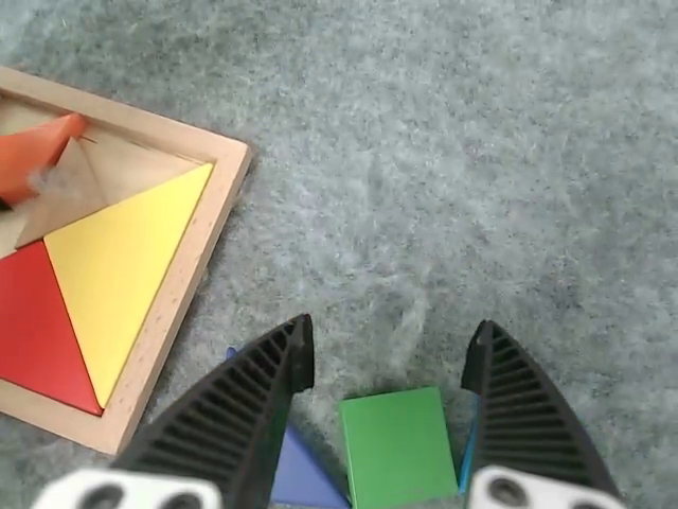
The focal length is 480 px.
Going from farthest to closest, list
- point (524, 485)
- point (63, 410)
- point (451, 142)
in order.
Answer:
1. point (451, 142)
2. point (63, 410)
3. point (524, 485)

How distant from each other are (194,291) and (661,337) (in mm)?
185

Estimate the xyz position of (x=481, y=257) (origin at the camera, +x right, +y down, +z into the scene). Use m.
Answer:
(0.060, 0.003, 0.196)

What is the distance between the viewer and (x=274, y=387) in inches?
4.00

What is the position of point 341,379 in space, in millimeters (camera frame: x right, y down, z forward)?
(3, 50, 186)

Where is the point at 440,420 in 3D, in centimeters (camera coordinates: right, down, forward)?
(3.8, 6.2, 17.3)

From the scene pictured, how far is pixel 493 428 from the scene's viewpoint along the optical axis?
9.1 cm

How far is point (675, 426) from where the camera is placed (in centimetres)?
17.9

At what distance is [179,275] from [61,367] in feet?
0.18

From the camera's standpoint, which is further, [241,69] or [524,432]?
[241,69]

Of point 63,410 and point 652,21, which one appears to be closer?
point 63,410

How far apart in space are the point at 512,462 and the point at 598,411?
0.12 meters

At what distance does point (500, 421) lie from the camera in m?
0.09

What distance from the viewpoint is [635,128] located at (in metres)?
0.21

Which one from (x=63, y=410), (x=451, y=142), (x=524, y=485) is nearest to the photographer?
(x=524, y=485)

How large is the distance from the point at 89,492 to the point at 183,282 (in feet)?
0.40

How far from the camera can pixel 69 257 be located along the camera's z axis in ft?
0.63

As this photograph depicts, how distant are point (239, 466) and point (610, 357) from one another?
6.29 inches

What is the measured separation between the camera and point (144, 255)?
192 millimetres

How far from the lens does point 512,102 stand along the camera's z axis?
21.3cm

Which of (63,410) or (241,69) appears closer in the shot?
(63,410)

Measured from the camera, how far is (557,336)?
18.8 centimetres

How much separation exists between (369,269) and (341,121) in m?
0.07
